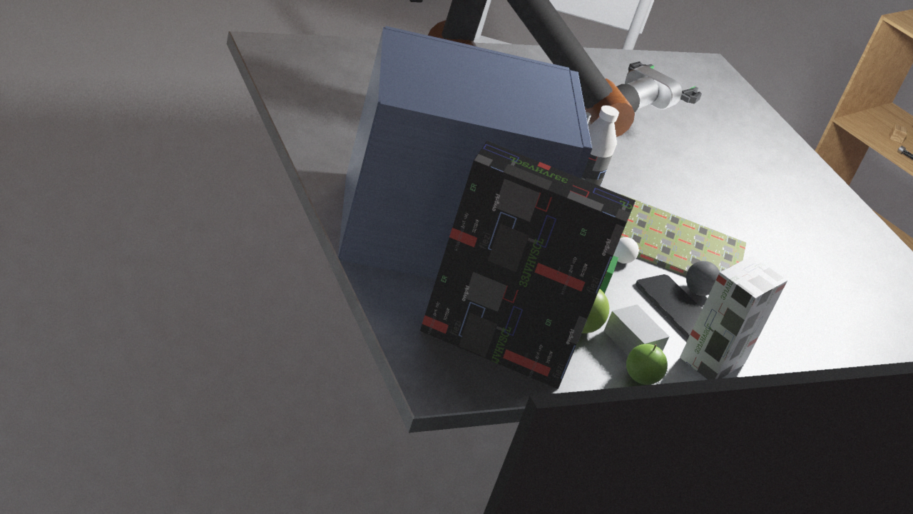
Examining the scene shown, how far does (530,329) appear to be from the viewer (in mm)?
1802

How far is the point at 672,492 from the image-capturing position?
160.6 cm

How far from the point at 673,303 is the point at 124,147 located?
70.12 inches

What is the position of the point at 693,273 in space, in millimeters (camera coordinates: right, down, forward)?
(381, 27, 2093)

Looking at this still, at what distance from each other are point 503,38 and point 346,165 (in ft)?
7.722

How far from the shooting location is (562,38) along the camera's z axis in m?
2.209

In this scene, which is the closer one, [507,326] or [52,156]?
[507,326]

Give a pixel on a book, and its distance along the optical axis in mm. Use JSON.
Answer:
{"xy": [679, 240], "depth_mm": 2221}

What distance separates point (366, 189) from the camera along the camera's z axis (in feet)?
6.151

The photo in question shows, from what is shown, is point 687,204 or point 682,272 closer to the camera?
point 682,272

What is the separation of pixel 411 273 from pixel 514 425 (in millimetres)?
997

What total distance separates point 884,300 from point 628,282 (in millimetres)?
492

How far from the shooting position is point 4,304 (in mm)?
2770

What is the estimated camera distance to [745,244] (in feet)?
7.439

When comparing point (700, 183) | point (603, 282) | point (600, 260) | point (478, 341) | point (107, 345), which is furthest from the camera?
point (107, 345)

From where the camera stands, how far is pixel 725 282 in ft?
6.152

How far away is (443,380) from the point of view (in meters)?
1.792

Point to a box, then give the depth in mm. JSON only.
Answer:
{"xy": [524, 263], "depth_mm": 1750}

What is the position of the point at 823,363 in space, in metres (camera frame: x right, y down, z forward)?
(0.579, 0.168, 2.058)
